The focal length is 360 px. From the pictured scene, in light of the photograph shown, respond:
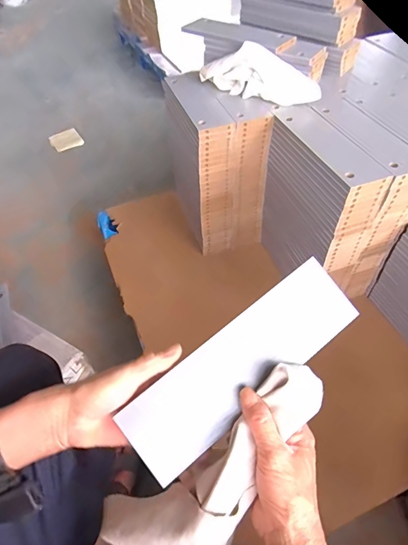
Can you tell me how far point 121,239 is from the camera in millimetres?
1061

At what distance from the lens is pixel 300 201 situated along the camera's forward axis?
2.847 ft

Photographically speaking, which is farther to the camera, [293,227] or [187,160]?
[187,160]

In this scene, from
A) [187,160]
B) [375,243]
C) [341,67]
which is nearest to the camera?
[375,243]

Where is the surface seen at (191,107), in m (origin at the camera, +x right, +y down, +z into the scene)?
(-0.030, -0.399, 0.878)

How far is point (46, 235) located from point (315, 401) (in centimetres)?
119.7

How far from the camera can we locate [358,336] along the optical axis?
741 millimetres

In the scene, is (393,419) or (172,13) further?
(172,13)

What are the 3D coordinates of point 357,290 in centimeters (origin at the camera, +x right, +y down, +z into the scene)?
(36.1, 4.2, 85.2)

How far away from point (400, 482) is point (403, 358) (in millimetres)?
217

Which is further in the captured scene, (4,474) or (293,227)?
(293,227)

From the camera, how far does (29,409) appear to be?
1.122ft

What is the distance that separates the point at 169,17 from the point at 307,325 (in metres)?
1.85

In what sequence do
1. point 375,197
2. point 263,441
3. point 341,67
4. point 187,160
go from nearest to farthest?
point 263,441 < point 375,197 < point 341,67 < point 187,160

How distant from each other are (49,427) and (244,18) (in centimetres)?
96.8

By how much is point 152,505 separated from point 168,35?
1.93 meters

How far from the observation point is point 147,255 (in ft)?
3.36

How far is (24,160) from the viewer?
1794mm

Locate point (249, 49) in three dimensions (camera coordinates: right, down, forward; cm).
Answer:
(9.0, -44.2, 71.9)

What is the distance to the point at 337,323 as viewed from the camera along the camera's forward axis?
1.301ft

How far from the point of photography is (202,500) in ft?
1.09

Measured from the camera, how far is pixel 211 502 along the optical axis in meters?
0.32

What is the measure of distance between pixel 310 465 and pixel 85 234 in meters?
1.13
